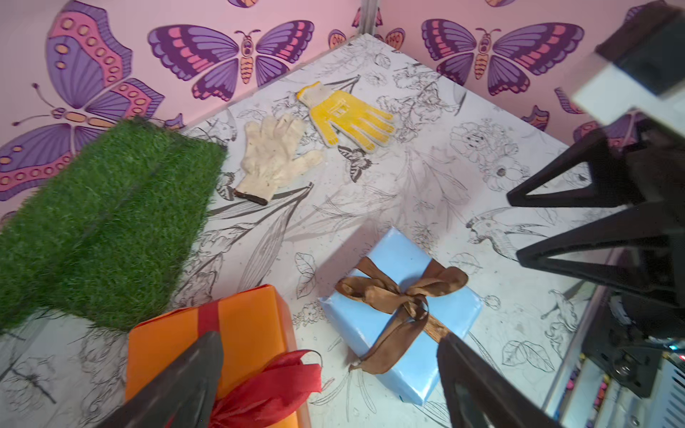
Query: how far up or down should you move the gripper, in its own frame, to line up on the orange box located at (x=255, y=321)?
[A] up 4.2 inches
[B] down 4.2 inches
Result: B
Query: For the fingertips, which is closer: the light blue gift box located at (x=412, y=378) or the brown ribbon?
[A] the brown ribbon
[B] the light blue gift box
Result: A
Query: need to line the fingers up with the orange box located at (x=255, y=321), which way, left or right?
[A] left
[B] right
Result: A
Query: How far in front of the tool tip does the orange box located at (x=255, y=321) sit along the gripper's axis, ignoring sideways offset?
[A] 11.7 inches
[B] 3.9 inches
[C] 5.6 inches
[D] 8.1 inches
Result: B
